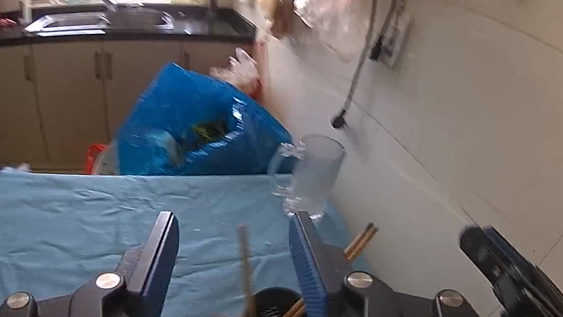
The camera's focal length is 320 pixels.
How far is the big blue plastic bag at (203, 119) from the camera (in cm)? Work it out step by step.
Physical size ≈ 39.8 cm
Edges: (127, 119), (275, 119)
Size in pixels = 275 − 127 = 148 px
Depth = focal length × physical size ÷ size in pixels = 320 × 39.8 ÷ 148 = 86.1 cm
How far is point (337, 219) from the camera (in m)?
0.590
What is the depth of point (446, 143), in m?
0.457
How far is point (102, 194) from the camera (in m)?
0.550
